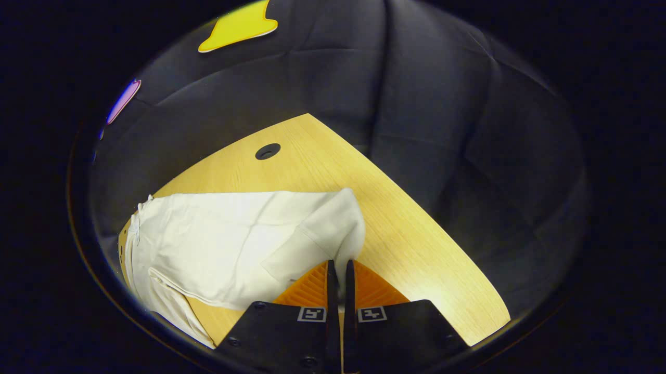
1. distance camera pixel [330, 165]
I need it in mm. Just the number.
258
2. What is the depth value of pixel [381, 124]? I need it in mm. Just the number.
430
3. depth of pixel [223, 239]
I need it in mm. Just the number.
184
4. Camera-to-pixel [195, 171] range? I need it in mm. Just the number.
330
5. Would you say pixel [375, 174] lies more than 420 millimetres from where the camera is? Answer yes or no.
No.
6. Depth to pixel [391, 298], please. I need it in mm. Just the number.
76
7. So how far away from us is pixel [439, 257] in this picture? I need it in mm. Just the number.
136
